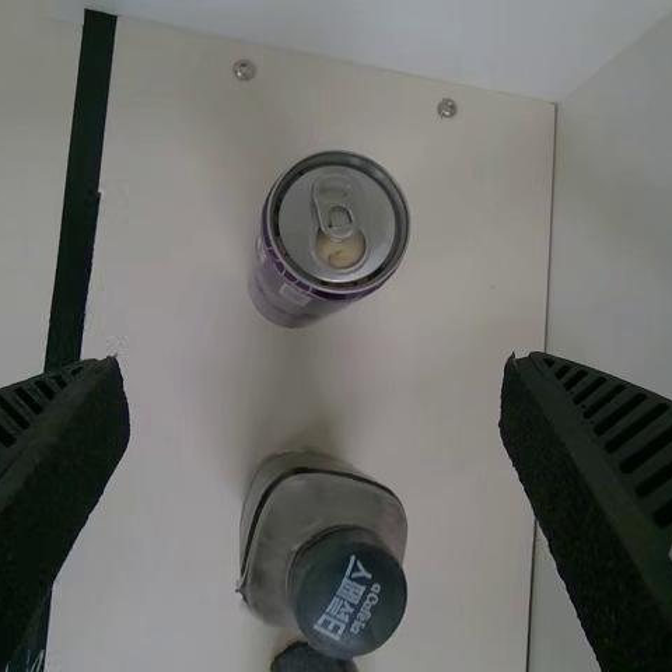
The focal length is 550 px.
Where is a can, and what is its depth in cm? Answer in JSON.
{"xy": [332, 238], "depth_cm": 20.5}
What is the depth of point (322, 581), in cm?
18.2
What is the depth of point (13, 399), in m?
0.09
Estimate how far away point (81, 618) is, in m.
0.31
